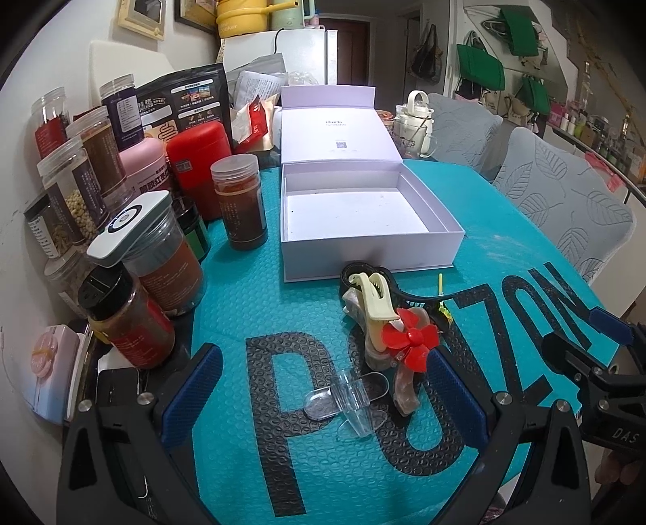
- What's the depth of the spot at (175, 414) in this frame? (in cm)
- roughly 6.1 cm
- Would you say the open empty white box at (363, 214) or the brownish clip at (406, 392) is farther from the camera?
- the open empty white box
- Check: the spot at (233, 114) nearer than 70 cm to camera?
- yes
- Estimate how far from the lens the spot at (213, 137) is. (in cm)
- roughly 30.2 cm
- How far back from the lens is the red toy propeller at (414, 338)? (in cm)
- roughly 16.8 cm
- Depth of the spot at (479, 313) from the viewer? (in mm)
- roughly 250 mm
